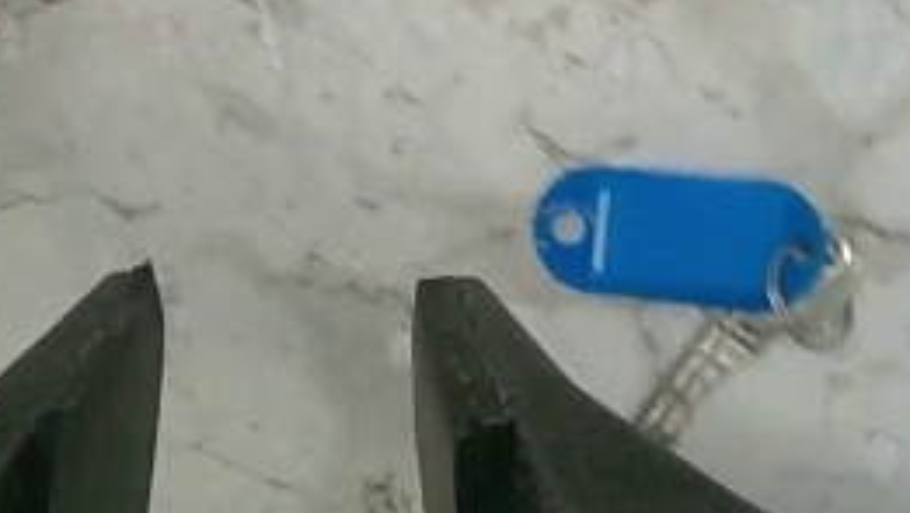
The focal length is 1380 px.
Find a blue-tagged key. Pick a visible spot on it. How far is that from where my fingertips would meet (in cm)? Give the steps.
Where the fingertips would meet: pixel (285, 301), depth ≈ 14.9 cm
Blue-tagged key: pixel (695, 239), depth ≈ 22.9 cm
Forward = object depth - fingertip depth = 22.9 - 14.9 = 8.0 cm
Right of the fingertips ≈ 6.5 cm
Down from the fingertips ≈ 0.0 cm
Straight-line distance = sqrt(forward^2 + right^2 + down^2) = sqrt(8.0^2 + 6.5^2 + 0.0^2) = 10.3 cm
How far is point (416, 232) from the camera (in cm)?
24.9
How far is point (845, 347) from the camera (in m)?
0.226
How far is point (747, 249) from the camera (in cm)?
22.6
